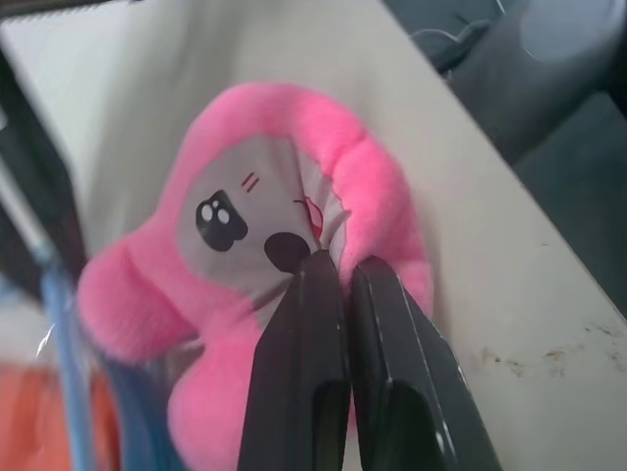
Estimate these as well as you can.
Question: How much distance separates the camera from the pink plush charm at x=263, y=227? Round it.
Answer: Roughly 4 in.

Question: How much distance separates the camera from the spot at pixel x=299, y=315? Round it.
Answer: Roughly 3 in.

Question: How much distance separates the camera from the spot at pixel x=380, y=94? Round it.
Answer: Roughly 6 in.

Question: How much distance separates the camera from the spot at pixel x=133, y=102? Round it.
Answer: Roughly 8 in.

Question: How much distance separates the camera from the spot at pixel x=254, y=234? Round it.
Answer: Roughly 4 in.

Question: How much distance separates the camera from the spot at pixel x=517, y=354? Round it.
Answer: Roughly 5 in.

